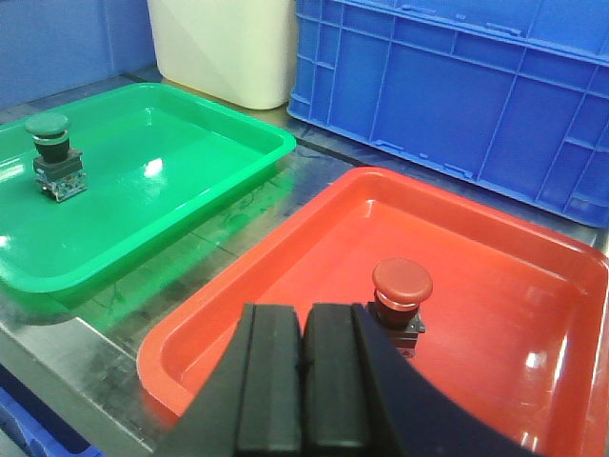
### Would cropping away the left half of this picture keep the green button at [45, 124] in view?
no

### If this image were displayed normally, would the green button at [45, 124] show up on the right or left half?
left

